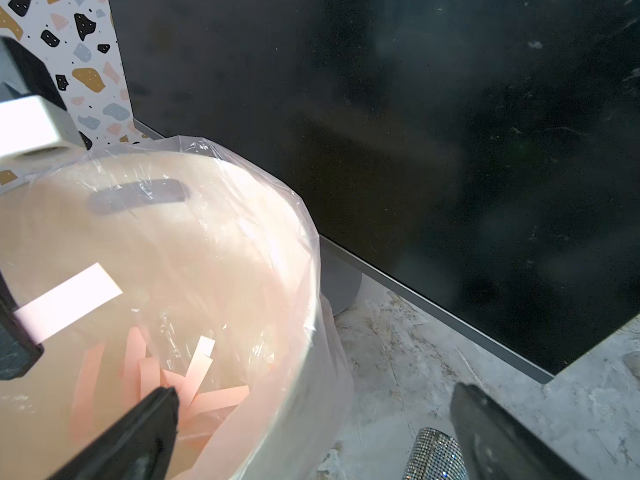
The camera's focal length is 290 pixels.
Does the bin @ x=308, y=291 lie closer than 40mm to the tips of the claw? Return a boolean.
False

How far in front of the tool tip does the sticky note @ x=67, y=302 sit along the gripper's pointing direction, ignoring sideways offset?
Approximately 0.059m.

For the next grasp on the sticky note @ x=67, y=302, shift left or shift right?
Left, judging by the image.

